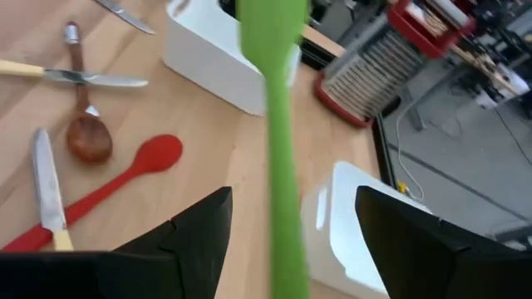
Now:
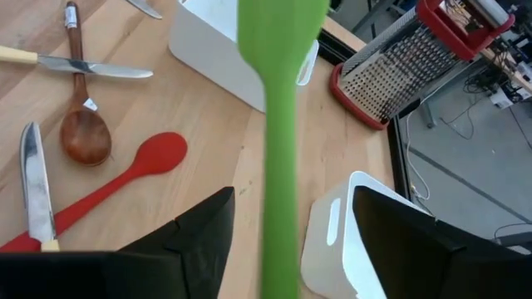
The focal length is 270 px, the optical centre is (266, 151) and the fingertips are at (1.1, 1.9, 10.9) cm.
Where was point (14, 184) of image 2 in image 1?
[27, 183]
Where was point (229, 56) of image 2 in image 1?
[220, 63]
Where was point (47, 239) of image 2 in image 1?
[59, 229]
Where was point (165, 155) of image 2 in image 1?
[162, 155]
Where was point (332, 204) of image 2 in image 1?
[319, 194]
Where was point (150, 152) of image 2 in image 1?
[148, 152]
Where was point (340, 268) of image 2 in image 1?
[328, 246]
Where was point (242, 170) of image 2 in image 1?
[235, 168]
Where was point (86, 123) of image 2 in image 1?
[88, 128]
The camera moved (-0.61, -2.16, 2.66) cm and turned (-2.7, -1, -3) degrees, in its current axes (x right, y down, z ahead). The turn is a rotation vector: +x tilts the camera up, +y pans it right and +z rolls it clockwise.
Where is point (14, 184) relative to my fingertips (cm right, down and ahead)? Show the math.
In image 1: (27, 183)
Lens distortion: small
Corrected for the turn = (27, 183) rotated by (2.7, 1, 3) degrees = (35, 158)
Shift in y = 158 - 184 = -26 px
Pixels from centre = 158 - 151 = 7 px
Depth = (focal length * move down - pixels from centre * move ahead) / shift = (270 * (-2.16) - 7 * 2.66) / (-26) = (-583.2 - 18.62) / (-26) = -601.82 / (-26) = 23.1 cm
Right of the camera: about -21.8 cm
Down from the camera: about 2.9 cm
From the fingertips = (right, down, depth) - fingertips = (-21.8, 2.9, 23.1) - (1.1, 1.9, 10.9) = (-22.9, 1.0, 12.2) cm
Between the fingers? no
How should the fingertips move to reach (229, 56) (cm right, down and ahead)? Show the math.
In image 1: (220, 63)
Lens distortion: small
Corrected for the turn = (220, 63) rotated by (2.7, 1, 3) degrees = (229, 47)
Shift in y = 47 - 56 = -9 px, too small to triangulate
Depth: about 33.4 cm
Right of the camera = (x - centre x) * depth / focal length = (229 - 266) * 33.4 / 270 = -4.6 cm
Down from the camera = (y - centre y) * depth / focal length = (56 - 151) * 33.4 / 270 = -11.8 cm
From the fingertips = (right, down, depth) - fingertips = (-4.6, -11.8, 33.4) - (1.1, 1.9, 10.9) = (-5.7, -13.7, 22.5) cm
Between the fingers? no
